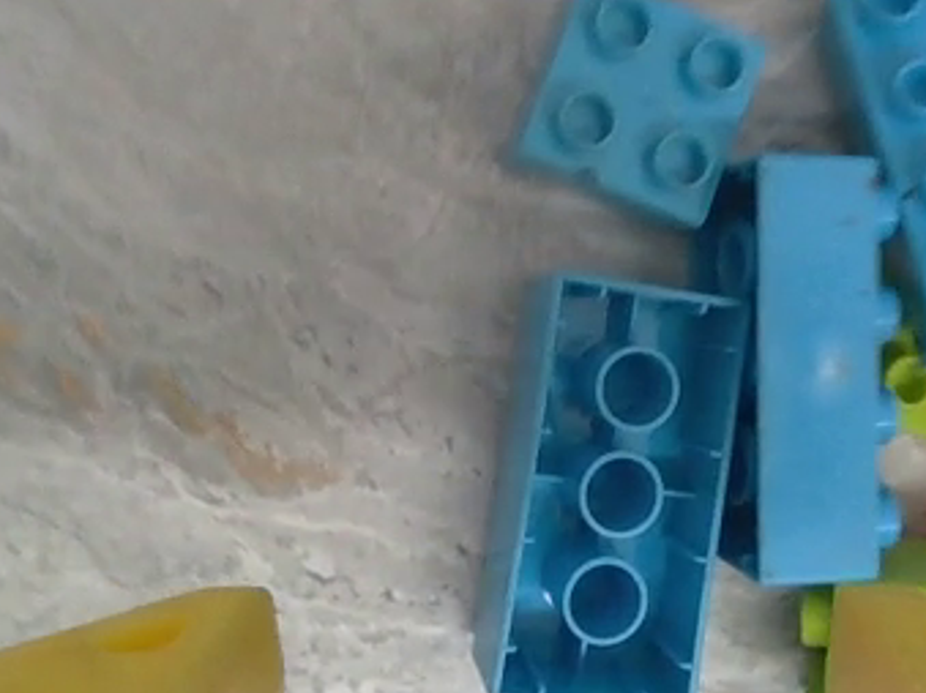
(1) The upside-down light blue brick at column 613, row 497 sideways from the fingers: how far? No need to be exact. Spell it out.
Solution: Right by one centimetre.
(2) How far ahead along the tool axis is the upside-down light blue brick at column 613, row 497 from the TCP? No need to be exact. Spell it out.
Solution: Six centimetres.
